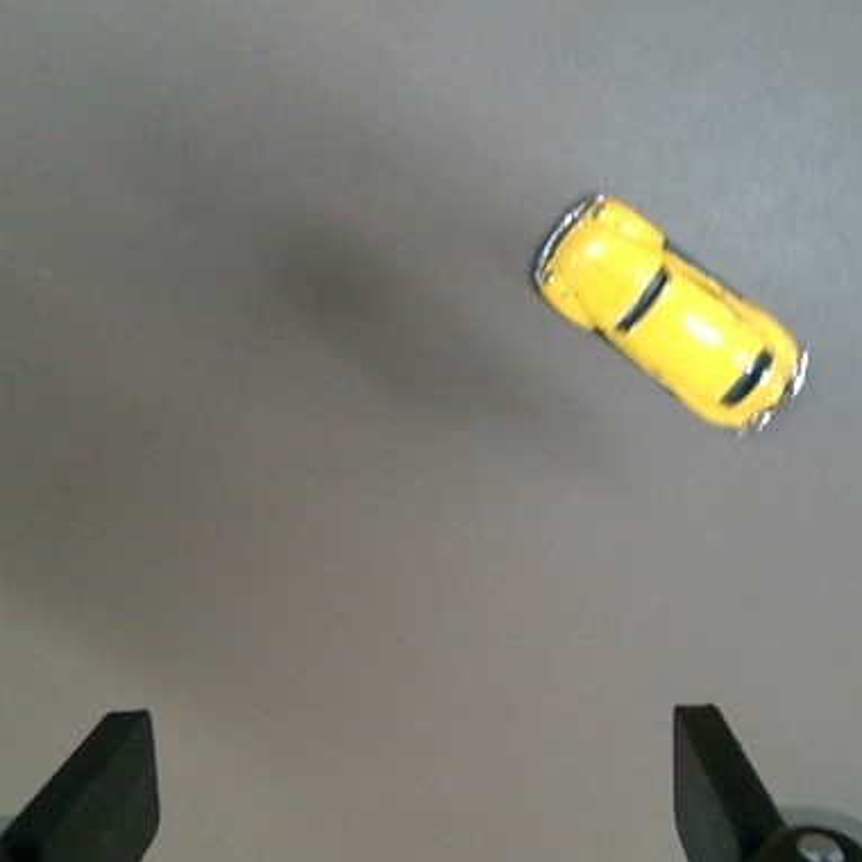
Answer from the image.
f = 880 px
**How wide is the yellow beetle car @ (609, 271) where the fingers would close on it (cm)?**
Around 4.2 centimeters.

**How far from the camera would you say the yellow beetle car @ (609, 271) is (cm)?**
Around 30.9 centimeters.

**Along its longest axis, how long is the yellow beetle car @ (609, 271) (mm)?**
Around 107 millimeters.

